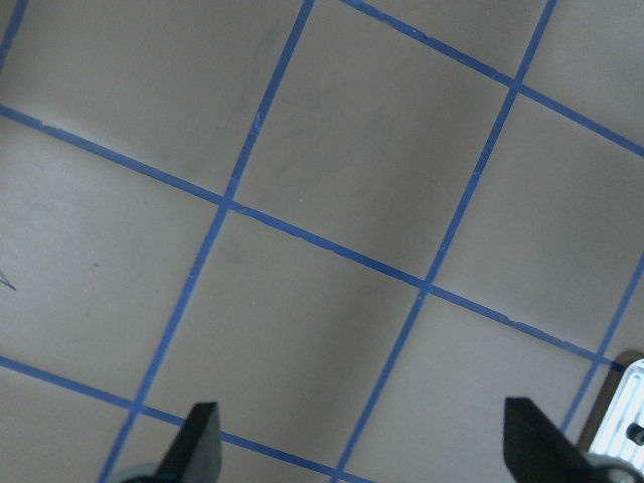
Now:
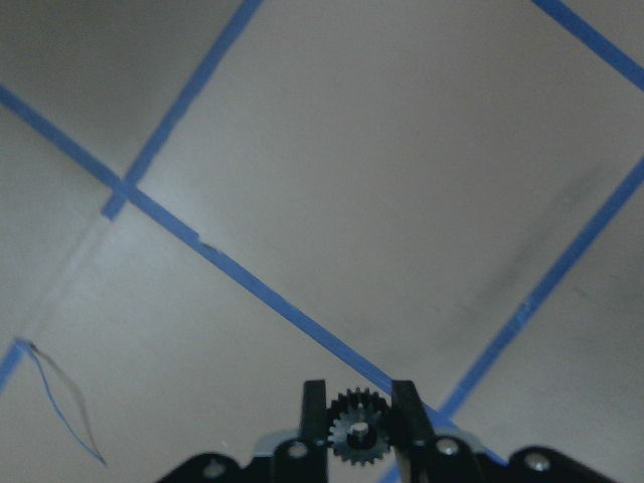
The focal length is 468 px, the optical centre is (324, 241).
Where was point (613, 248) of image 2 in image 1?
[297, 71]
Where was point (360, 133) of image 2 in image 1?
[126, 33]
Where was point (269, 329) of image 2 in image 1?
[104, 172]
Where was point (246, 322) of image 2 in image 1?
[88, 171]
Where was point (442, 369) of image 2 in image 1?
[220, 170]
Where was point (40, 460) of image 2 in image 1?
out of view
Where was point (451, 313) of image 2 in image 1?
[215, 133]
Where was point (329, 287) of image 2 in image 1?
[135, 135]
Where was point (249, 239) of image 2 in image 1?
[74, 117]
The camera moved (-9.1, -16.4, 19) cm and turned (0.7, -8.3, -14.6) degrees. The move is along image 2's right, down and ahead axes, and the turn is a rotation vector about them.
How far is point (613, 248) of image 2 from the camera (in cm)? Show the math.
In image 1: (297, 71)
Lens distortion: small
Corrected for the turn = (297, 71) rotated by (-0.7, 8.3, 14.6) degrees = (407, 83)
Shift in x = 407 - 613 = -206 px
Pixels from centre = 407 - 324 = 83 px
Depth = (focal length × move right - pixels from centre × move ahead) / shift = (468 × (-9.1) - 83 × 19) / (-206) = (-4258.8 - 1577) / (-206) = -5835.8 / (-206) = 28.3 cm
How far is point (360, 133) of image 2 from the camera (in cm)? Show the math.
In image 1: (126, 33)
Lens distortion: small
Corrected for the turn = (126, 33) rotated by (-0.7, 8.3, 14.6) degrees = (256, 15)
Shift in y = 15 - 133 = -118 px
Pixels from centre = 15 - 241 = -226 px
Depth = (focal length × move down - pixels from centre × move ahead) / shift = (468 × (-16.4) - (-226) × 19) / (-118) = (-7675.2 - (-4294)) / (-118) = -3381.2 / (-118) = 28.7 cm
